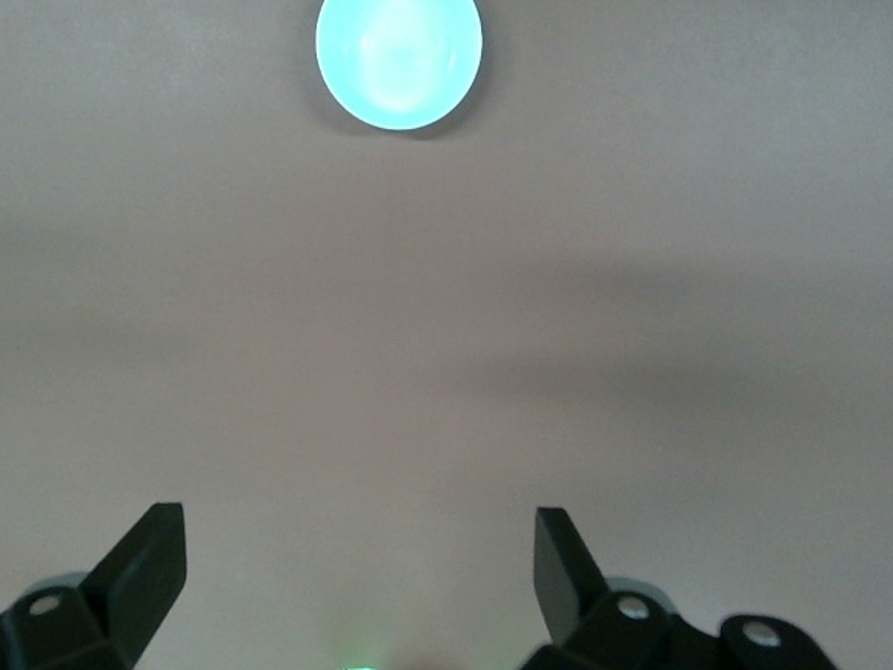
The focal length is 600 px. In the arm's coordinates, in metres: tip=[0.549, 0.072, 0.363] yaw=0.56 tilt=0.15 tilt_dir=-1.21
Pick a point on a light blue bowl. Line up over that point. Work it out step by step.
Light blue bowl: at (398, 36)
Going straight down, the gripper lands at: (400, 264)
Offset right in the picture ≈ 0.000 m
Offset up in the picture ≈ 0.181 m
Picture right, in the arm's axes = (cos(yaw), sin(yaw)) = (cos(0.56), sin(0.56)) = (0.847, 0.531)
Picture up, in the arm's axes = (-sin(yaw), cos(yaw)) = (-0.531, 0.847)
Move = offset right × picture right + offset up × picture up = 0.000 × (0.847, 0.531) + 0.181 × (-0.531, 0.847) = (-0.096, 0.153) m
Target = tip + move = (0.549, 0.072) + (-0.096, 0.153) = (0.453, 0.225) m
Distance to move = √((-0.096)² + 0.153²) = 0.181 m
Lined up to begin with (within 0.02 m)? 0.181 ≥ 0.02, so no
